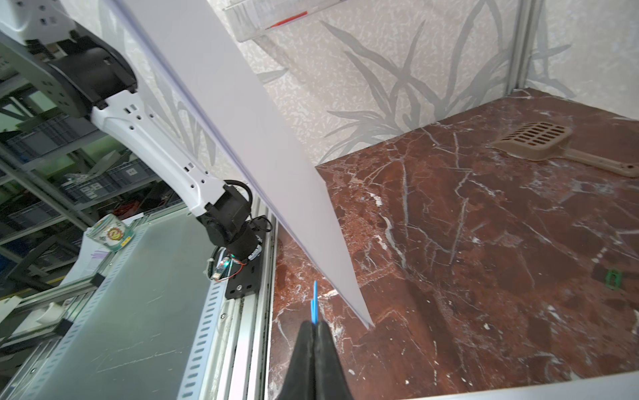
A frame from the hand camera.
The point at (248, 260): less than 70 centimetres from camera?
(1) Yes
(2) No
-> (1) Yes
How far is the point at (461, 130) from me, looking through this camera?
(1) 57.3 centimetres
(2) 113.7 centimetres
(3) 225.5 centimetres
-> (1) 57.3 centimetres
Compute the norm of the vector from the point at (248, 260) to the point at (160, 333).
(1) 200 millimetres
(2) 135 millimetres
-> (1) 200 millimetres
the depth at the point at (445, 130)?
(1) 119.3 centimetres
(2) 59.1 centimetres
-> (2) 59.1 centimetres
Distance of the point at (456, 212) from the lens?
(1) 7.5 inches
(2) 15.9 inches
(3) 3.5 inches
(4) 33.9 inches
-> (2) 15.9 inches
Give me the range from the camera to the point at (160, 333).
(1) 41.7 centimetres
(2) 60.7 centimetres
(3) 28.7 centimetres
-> (1) 41.7 centimetres
